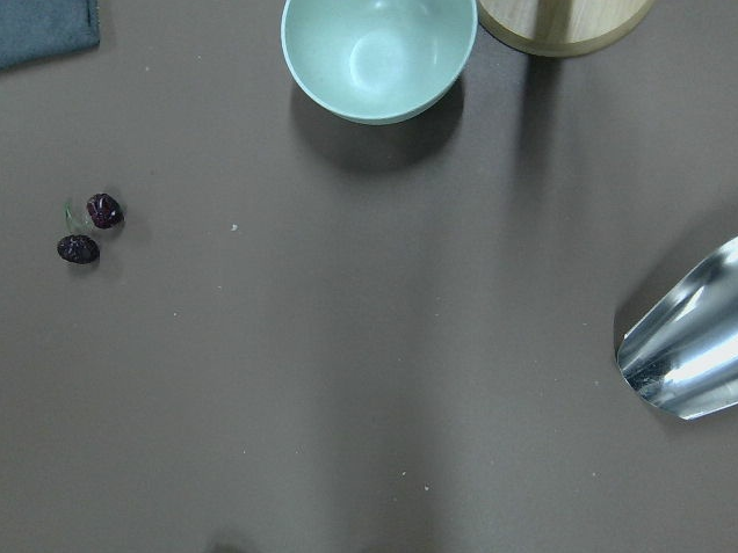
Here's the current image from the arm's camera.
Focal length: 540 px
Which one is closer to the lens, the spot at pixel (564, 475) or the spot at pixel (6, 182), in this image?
the spot at pixel (564, 475)

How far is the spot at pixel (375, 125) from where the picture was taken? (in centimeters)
41.6 cm

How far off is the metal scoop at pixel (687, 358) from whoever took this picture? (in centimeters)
35.8 cm

